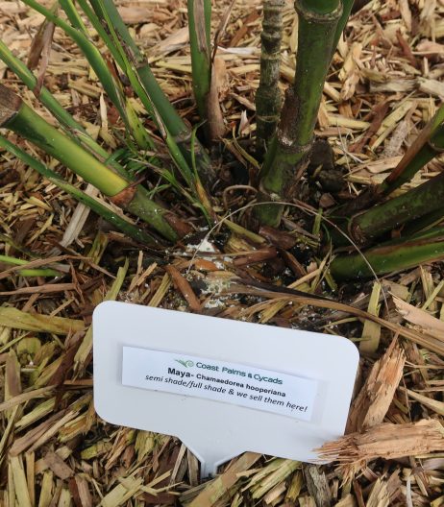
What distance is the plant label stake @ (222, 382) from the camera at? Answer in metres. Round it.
It's 0.30m away.
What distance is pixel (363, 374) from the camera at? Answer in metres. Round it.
It's 0.33m away.
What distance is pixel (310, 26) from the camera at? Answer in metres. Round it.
It's 0.25m away.
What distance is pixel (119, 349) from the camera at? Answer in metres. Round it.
It's 0.31m away.
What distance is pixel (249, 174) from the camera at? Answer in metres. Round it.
It's 0.39m away.
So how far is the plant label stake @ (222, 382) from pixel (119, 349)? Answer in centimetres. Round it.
Approximately 4cm.
